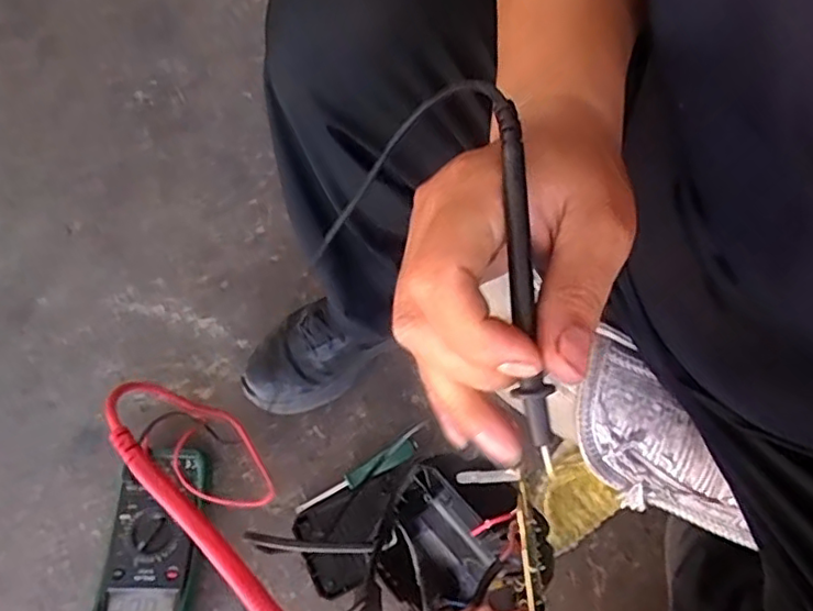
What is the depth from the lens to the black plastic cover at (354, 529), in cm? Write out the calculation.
Opposite edges: (404, 462), (404, 593)
Physical span across the view ≈ 14.4 cm
Span in pixels = 593 - 462 = 131 px
Focal length ≈ 650 px
Depth = focal length · physical span / span in pixels = 650 · 14.4 / 131 = 71.5 cm
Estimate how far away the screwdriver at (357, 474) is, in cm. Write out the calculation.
Opposite edges: (296, 514), (410, 438)
Physical span across the view ≈ 15.6 cm
Span in pixels = √((410 - 296)² + (514 - 438)²) = 137 px
Depth = focal length · physical span / span in pixels = 650 · 15.6 / 137 = 74.0 cm
